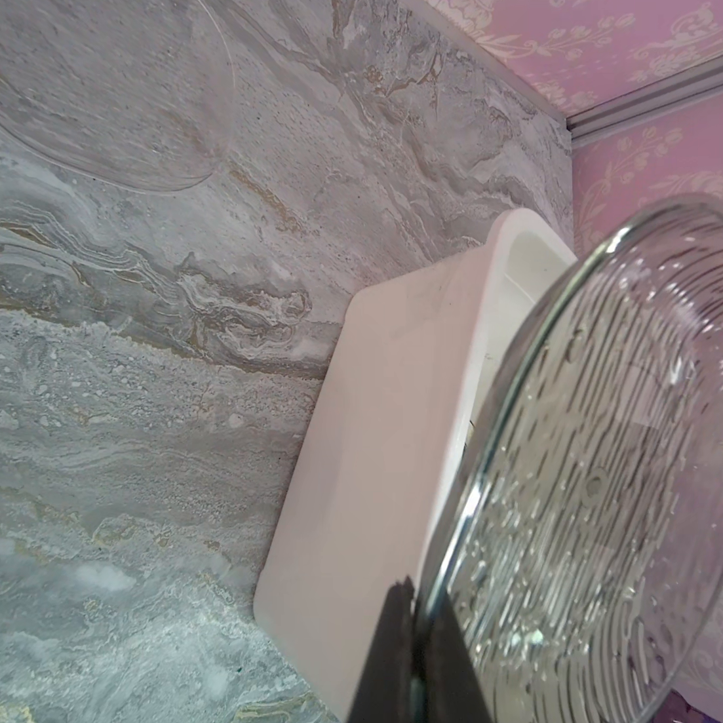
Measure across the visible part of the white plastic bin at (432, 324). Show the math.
Physical size: about 27.4 cm
Opposite edges: (284, 655), (478, 247)
Size in pixels = sqrt((478 - 284)^2 + (655 - 247)^2) = 452 px
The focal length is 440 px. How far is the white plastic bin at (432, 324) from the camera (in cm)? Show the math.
Distance = focal length * physical size / size in pixels = 440 * 27.4 / 452 = 26.7 cm
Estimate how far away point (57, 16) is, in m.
0.260
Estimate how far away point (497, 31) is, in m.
0.568
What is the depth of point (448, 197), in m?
0.509
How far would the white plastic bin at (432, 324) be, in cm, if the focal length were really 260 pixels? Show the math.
Distance = focal length * physical size / size in pixels = 260 * 27.4 / 452 = 15.8 cm
